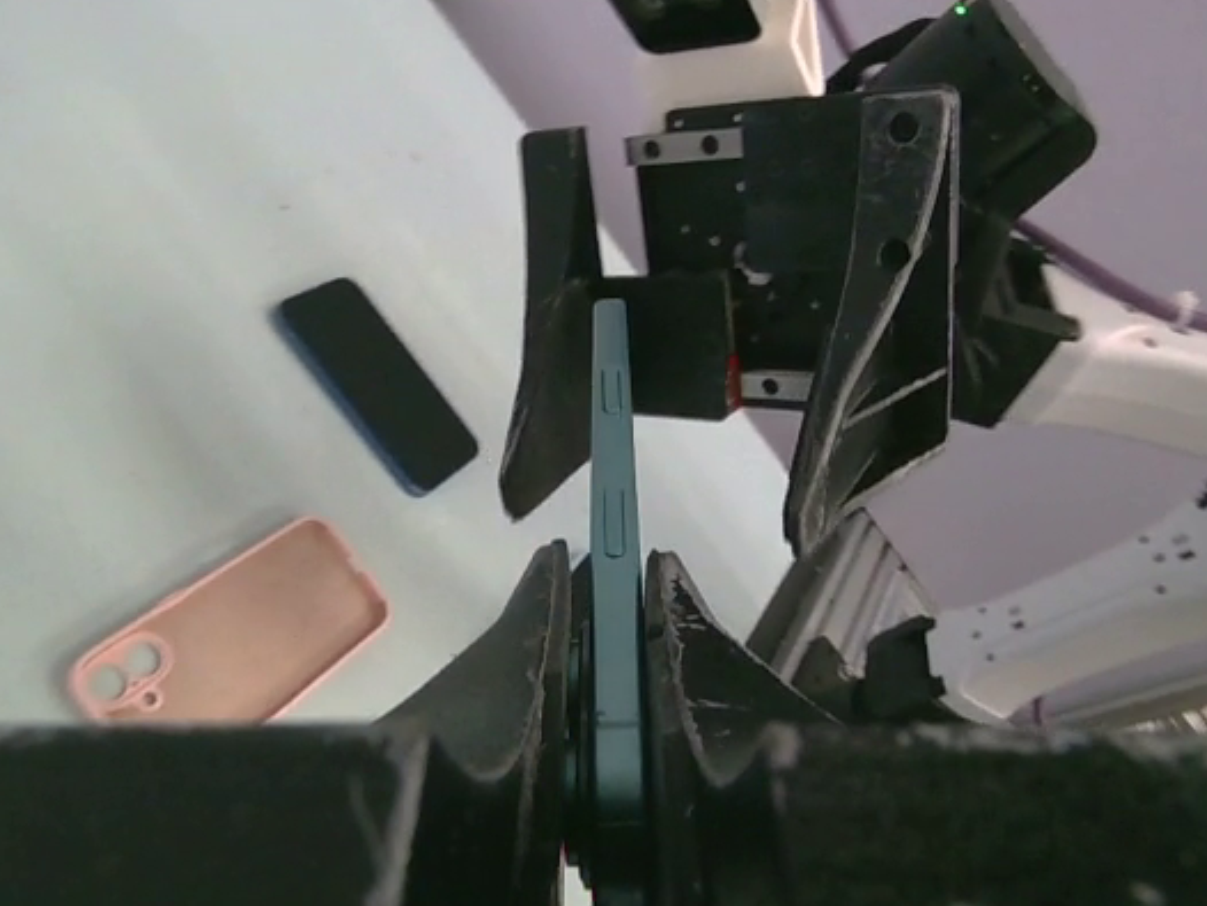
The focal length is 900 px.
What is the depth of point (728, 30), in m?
0.253
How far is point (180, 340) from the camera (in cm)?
49.1
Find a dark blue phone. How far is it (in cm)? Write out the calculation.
Position in the image: (336, 329)
Edge pixels: (307, 292), (448, 475)
Size in the image = √((448 - 307)² + (475 - 292)²) = 231 px
Actual size ≈ 14.4 cm
Depth = focal length · actual size / size in the image = 900 · 14.4 / 231 = 56.1 cm
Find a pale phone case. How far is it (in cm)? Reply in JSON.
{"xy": [251, 636], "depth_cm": 43.9}
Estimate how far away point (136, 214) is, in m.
0.509
